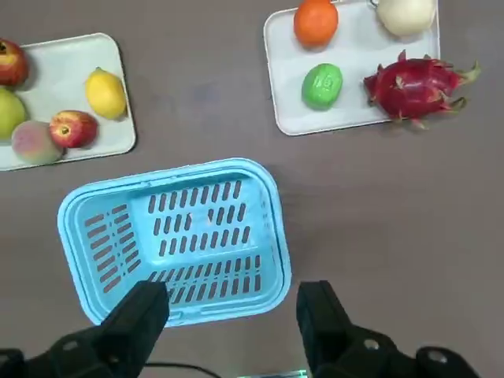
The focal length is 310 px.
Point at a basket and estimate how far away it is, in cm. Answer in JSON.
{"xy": [181, 235], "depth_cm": 62.2}
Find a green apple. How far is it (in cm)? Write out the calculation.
Pixel: (322, 84)
Edges: (303, 80), (339, 92)
Span in the image = sqrt((339 - 303)^2 + (92 - 80)^2) = 38 px
Real span: about 6.5 cm
Depth = focal length * real span / span in the image = 310 * 6.5 / 38 = 53.0 cm
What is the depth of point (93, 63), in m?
0.57
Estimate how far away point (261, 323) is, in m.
0.65
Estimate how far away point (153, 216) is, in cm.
61.6
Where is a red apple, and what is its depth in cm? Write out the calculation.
Pixel: (72, 128)
Edges: (74, 110), (74, 147)
Span in the image = 147 - 110 = 37 px
Real span: about 6.6 cm
Depth = focal length * real span / span in the image = 310 * 6.6 / 37 = 55.3 cm
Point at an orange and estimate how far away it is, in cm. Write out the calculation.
Pixel: (316, 22)
Edges: (294, 25), (338, 25)
Span in the image = 338 - 294 = 44 px
Real span: about 7.1 cm
Depth = focal length * real span / span in the image = 310 * 7.1 / 44 = 50.0 cm
